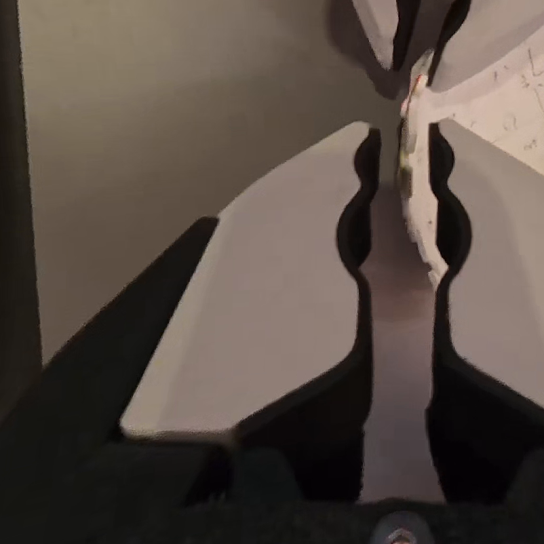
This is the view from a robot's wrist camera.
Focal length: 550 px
> the point at [322, 229] vs the point at [274, 526], which is further away
Answer in a sentence.
Between the point at [322, 229] and the point at [274, 526], the one lying at greater depth is the point at [322, 229].
> the point at [367, 431] vs the point at [289, 104], which is further away
Answer in a sentence.
Between the point at [367, 431] and the point at [289, 104], the one lying at greater depth is the point at [367, 431].
> the point at [47, 208] vs the point at [406, 127], which is further away
Answer in a sentence.
Between the point at [47, 208] and the point at [406, 127], the one lying at greater depth is the point at [47, 208].
> How far from the camera would you say the point at [456, 380] is? Answer in a sentence.
By my estimate, the point at [456, 380] is 2.8 inches from the camera.
> Roughly how far is the point at [406, 127] from the point at [274, 526] in the actual scene? Answer in a sentence.
The direct distance between the point at [406, 127] and the point at [274, 526] works out to 3.9 inches.
> Judging from the image, how far is the point at [367, 431] from the point at [289, 104]? Answer in a sentence.
The point at [367, 431] and the point at [289, 104] sit about 4.8 inches from each other.
